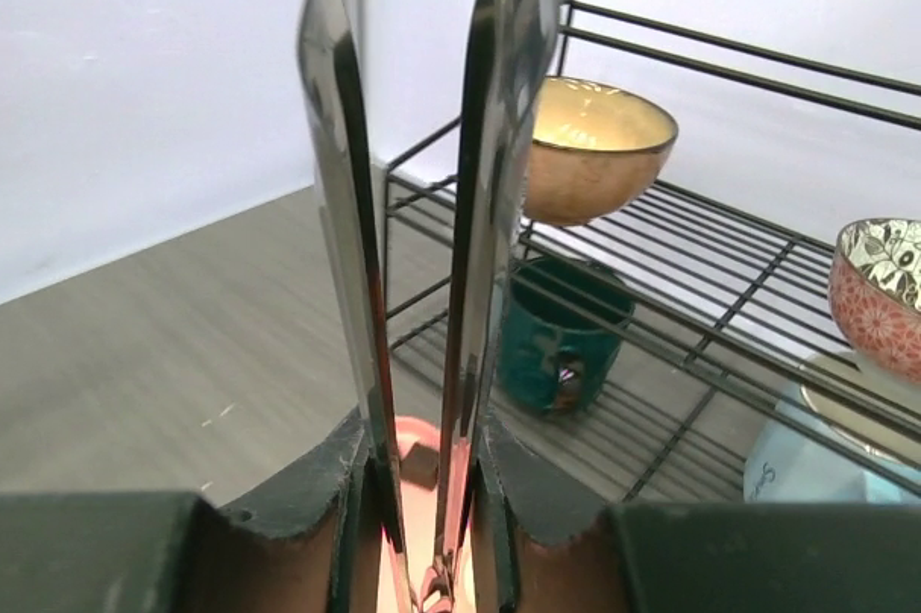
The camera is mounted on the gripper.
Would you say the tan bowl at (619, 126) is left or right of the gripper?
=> Right
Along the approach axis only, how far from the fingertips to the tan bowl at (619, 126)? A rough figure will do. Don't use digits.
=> Twenty-eight centimetres
